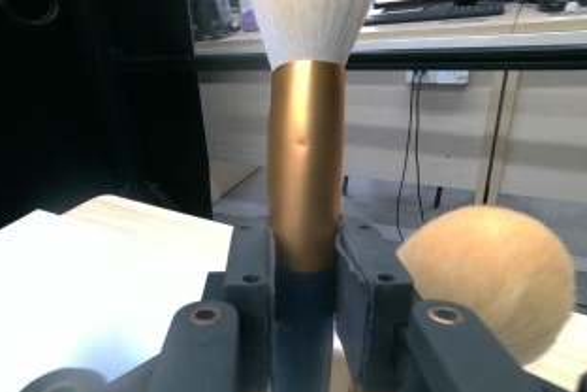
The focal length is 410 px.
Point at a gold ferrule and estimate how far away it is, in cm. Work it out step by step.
Location: (307, 81)
Endpoints: (305, 61), (305, 270)
Apparent span = 270 - 61 = 209 px
Real span: about 4.7 cm
Depth = focal length * real span / apparent span = 410 * 4.7 / 209 = 9.2 cm
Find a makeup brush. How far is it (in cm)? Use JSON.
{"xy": [307, 27], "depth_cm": 8.7}
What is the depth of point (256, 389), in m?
0.082
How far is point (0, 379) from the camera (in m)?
0.309
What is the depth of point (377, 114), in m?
1.334
